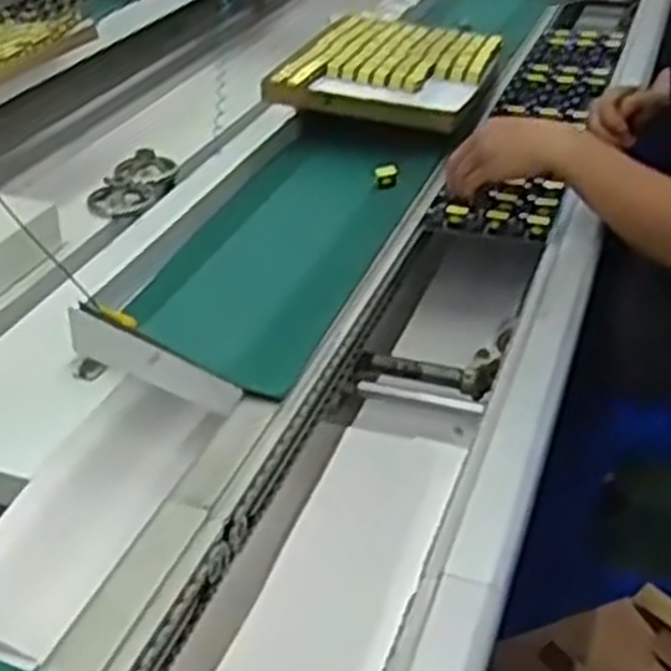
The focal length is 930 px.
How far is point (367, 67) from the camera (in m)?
1.23
